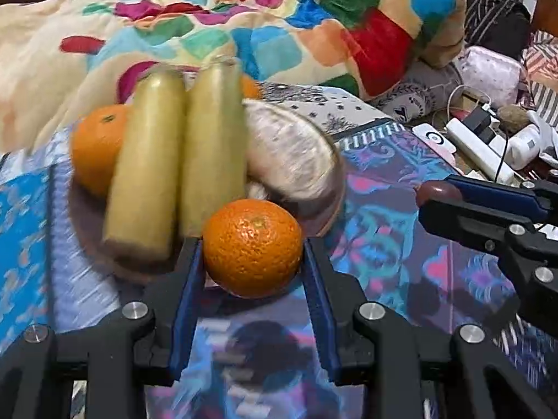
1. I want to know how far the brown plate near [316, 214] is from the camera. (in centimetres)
About 20.0 cm.
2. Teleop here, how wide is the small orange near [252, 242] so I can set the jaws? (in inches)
About 1.3 in.
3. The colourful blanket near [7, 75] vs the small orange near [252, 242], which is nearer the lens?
The small orange.
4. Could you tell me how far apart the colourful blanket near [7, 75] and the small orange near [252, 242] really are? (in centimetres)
About 53.1 cm.
